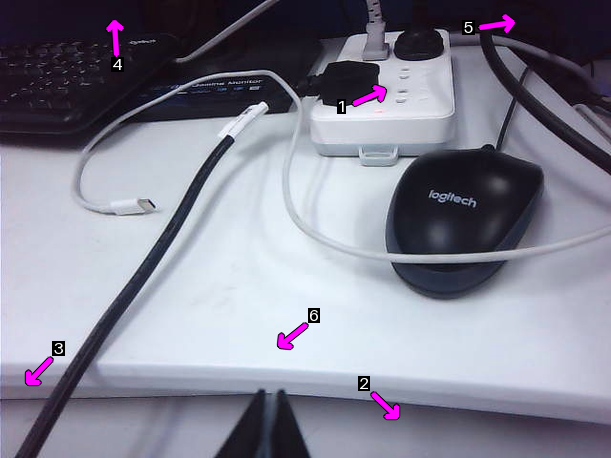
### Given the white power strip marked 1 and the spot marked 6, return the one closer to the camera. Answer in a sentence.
Measured from the camera, the closer of the white power strip marked 1 and the spot marked 6 is the spot marked 6.

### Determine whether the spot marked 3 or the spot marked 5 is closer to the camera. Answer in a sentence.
In the comparison between the spot marked 3 and the spot marked 5, the closer to the camera is the spot marked 3.

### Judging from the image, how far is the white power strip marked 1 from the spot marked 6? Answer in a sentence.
The real-world distance between the white power strip marked 1 and the spot marked 6 is approximately 195mm.

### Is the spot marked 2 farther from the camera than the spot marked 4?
No.

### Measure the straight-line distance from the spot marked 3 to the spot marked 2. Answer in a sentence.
From the spot marked 3 to the spot marked 2 it is 154mm.

